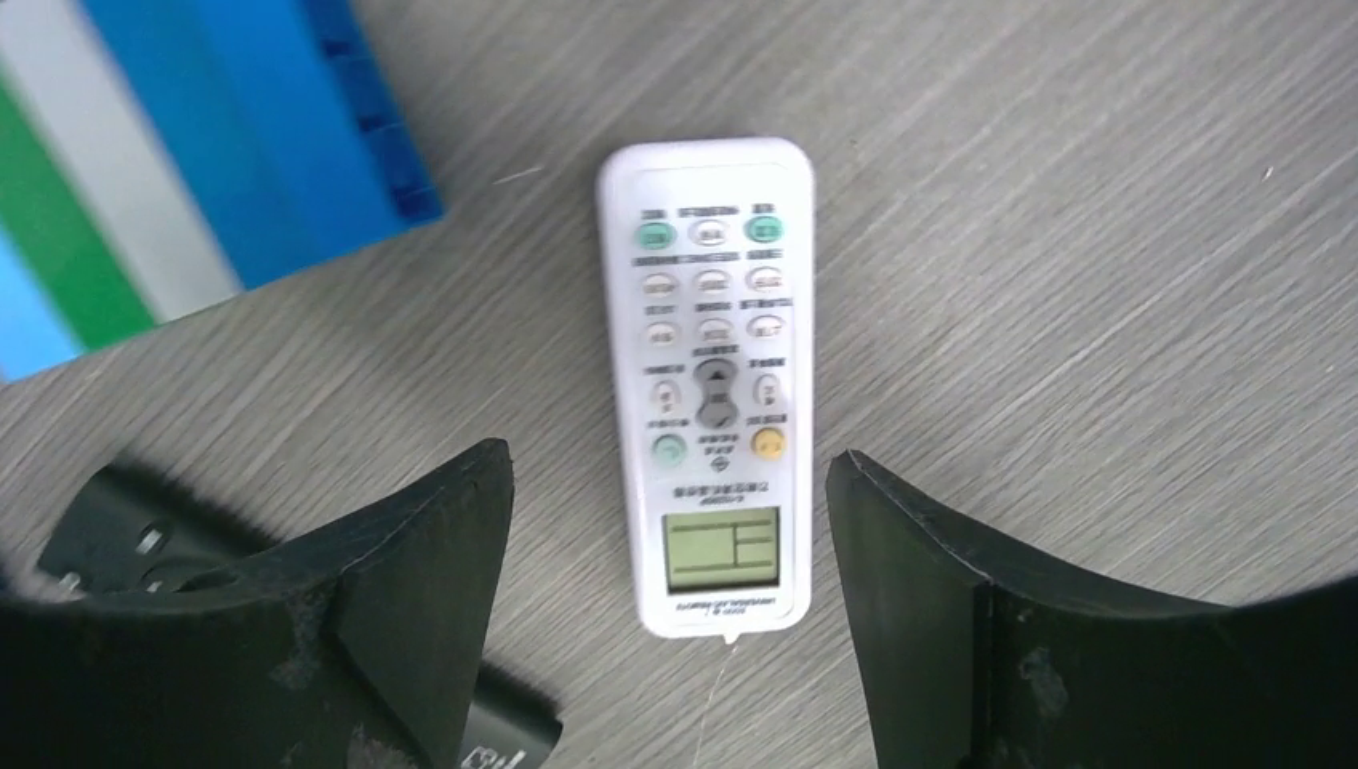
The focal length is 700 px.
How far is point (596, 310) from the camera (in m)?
0.18
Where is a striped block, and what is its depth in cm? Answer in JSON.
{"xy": [210, 161], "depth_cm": 13.9}
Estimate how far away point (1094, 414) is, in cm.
20.2
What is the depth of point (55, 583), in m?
0.20
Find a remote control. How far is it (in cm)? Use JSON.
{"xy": [705, 201], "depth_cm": 15.7}
